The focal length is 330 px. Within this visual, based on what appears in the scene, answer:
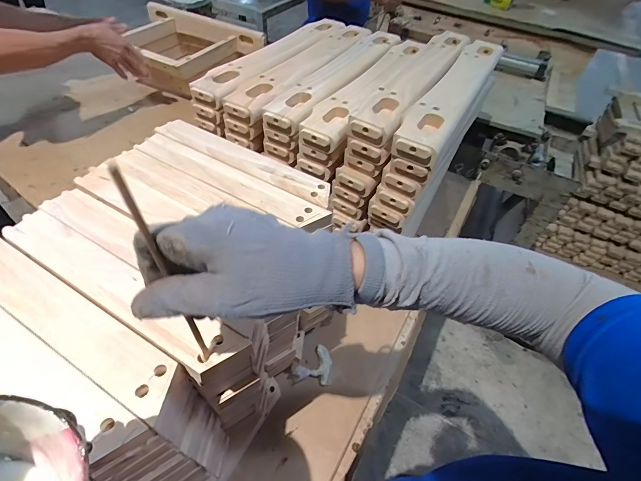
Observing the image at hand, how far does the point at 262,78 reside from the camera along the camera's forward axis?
610 mm

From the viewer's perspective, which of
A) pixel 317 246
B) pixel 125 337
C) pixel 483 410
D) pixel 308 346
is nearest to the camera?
pixel 317 246

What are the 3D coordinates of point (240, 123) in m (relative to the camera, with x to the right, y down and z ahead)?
(-0.135, -0.197, 0.563)

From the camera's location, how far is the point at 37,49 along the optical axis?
0.763 m

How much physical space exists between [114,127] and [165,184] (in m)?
0.699

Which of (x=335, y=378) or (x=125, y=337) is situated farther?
(x=335, y=378)

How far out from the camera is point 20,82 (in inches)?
45.16

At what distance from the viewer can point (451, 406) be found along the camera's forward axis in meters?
1.285

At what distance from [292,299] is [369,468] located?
1.206 metres

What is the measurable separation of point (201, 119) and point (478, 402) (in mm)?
1385

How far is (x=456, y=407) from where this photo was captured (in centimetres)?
128.3

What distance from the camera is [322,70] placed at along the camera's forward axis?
0.641 metres

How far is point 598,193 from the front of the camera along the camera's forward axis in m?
1.452

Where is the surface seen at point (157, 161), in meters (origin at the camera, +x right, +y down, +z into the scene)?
(-0.216, -0.105, 0.443)

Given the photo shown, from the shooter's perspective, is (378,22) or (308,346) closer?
(308,346)

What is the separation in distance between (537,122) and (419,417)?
3.531ft

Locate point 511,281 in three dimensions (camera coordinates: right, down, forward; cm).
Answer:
(13.5, 2.9, 23.6)

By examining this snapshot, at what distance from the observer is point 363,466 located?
1.116 m

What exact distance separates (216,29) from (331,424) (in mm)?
1293

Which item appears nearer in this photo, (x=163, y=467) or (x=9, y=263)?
(x=163, y=467)

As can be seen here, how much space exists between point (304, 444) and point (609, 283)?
1.429 ft

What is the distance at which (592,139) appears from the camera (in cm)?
157.0

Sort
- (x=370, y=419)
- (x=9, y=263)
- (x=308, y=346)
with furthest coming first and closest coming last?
(x=308, y=346) > (x=370, y=419) > (x=9, y=263)
